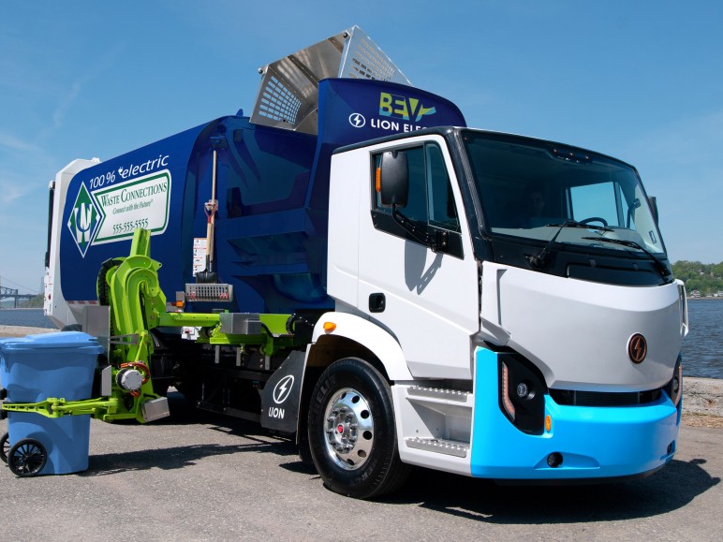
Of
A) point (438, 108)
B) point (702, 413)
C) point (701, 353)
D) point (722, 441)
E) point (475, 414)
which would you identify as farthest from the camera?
point (701, 353)

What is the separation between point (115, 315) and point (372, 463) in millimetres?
3161

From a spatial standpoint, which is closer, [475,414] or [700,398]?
[475,414]

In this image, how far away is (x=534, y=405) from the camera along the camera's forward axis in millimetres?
4621

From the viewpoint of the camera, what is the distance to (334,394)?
18.3ft

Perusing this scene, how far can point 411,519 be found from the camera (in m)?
4.89

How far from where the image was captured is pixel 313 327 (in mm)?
6222

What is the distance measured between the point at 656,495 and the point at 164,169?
567 centimetres

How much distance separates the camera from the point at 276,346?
6810 mm

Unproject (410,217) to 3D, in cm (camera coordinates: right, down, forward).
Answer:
(33, -36, 520)

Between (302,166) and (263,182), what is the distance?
1.42 ft

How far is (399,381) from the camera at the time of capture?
16.7 ft

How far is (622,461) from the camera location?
4764mm

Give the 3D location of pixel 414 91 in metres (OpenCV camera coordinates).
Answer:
(0.47, -1.60, 6.76)

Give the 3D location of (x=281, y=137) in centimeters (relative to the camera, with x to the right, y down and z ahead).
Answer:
(-75, -126, 710)

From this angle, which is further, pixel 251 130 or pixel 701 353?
pixel 701 353

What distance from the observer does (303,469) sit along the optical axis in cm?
640

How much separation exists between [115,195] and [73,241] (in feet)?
4.76

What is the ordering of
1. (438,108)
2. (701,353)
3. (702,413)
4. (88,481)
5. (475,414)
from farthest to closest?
(701,353) > (702,413) > (438,108) > (88,481) > (475,414)

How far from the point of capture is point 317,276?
6161 millimetres

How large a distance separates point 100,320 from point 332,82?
310 cm

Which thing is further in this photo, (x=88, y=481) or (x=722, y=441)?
(x=722, y=441)

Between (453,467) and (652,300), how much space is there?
1.66 meters
